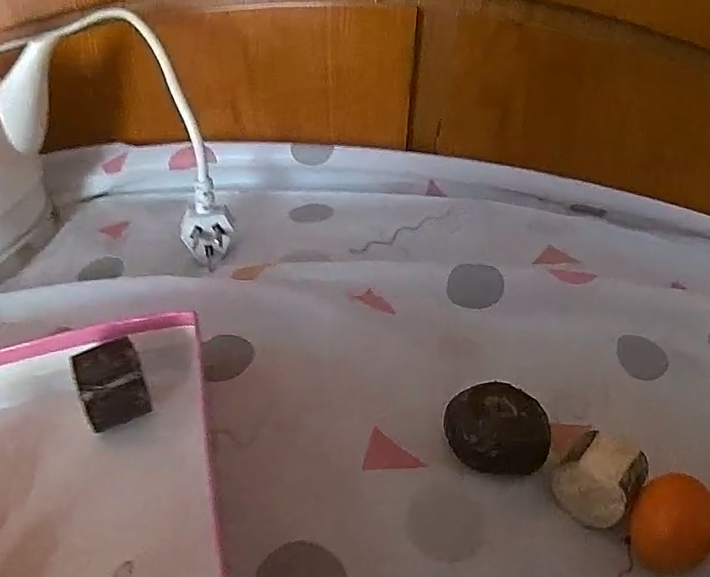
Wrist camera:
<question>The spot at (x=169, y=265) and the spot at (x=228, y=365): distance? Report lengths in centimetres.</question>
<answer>10.5cm or so.</answer>
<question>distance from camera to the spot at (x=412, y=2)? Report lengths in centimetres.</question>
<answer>I'd estimate 36.3cm.</answer>
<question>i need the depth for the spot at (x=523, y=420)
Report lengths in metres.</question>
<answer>I'd estimate 0.203m.</answer>
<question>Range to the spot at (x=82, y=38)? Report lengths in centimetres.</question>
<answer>That's 37.9cm.</answer>
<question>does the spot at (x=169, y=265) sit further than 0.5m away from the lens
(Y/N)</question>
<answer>N</answer>
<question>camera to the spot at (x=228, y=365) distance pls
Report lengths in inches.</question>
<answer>The spot at (x=228, y=365) sits about 9.6in away.</answer>
